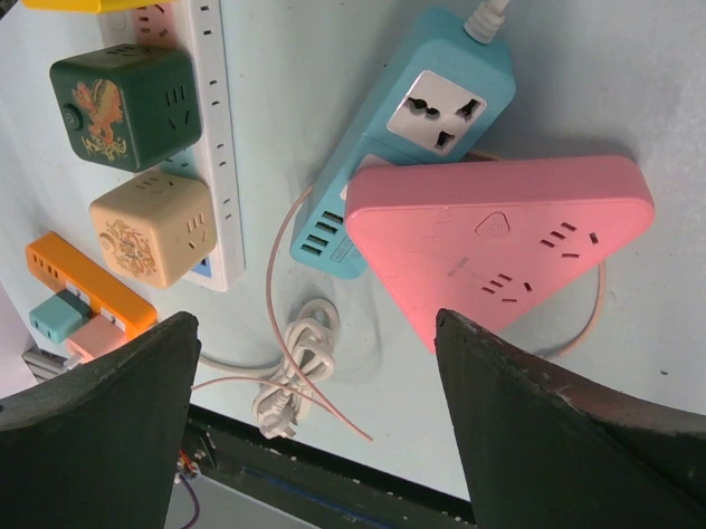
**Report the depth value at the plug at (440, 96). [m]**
Roughly 0.210 meters

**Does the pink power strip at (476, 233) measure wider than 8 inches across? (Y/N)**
N

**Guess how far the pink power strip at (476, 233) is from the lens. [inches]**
Roughly 8.8 inches

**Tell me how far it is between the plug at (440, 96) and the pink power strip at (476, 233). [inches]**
Roughly 2.5 inches

